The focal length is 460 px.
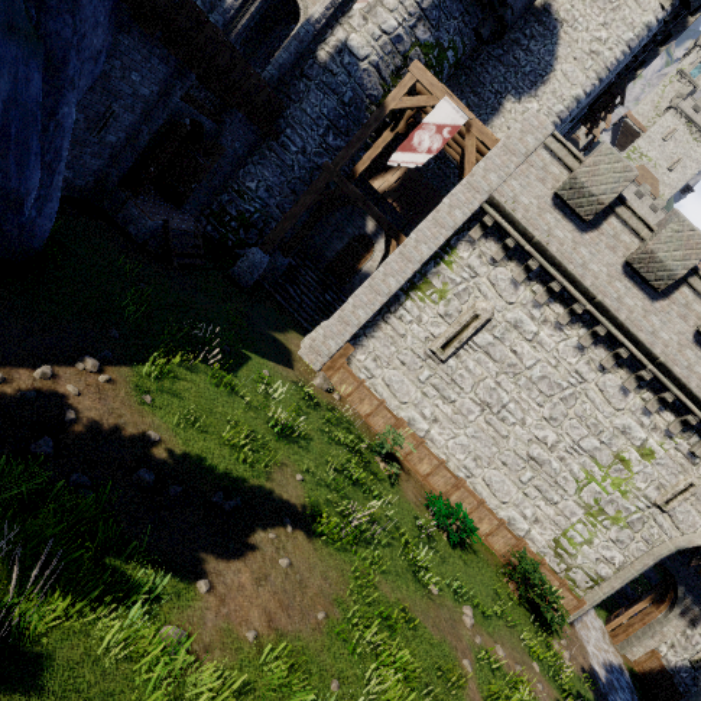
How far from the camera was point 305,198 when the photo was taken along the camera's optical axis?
16.6 metres

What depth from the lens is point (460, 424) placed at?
16408 mm

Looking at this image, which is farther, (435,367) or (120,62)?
(435,367)

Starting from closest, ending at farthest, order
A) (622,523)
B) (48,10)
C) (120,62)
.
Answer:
(48,10) < (120,62) < (622,523)

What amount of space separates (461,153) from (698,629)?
20.7 meters

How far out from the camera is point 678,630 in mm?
18775

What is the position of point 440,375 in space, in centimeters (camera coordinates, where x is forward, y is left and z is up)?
(1625, -314, -84)

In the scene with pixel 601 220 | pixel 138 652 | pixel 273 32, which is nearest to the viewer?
pixel 138 652

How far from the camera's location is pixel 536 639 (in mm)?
14030

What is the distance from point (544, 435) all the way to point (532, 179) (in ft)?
27.7

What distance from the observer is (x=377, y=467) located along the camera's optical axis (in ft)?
47.8

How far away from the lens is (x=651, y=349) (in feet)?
47.3

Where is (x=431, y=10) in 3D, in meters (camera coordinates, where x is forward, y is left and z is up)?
(16.80, -2.98, 12.50)

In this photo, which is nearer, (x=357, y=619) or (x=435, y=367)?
(x=357, y=619)

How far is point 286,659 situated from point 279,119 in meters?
17.5

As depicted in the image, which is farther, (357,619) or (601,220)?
(601,220)

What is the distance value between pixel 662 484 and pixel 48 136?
1932 centimetres

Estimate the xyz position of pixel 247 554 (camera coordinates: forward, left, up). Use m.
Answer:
(7.92, 1.74, -3.46)

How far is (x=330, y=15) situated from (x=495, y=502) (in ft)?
60.7

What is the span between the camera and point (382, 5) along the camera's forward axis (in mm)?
16488

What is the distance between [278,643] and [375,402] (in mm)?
10114

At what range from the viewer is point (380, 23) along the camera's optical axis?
16.6 metres

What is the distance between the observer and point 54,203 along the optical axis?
9.42 meters
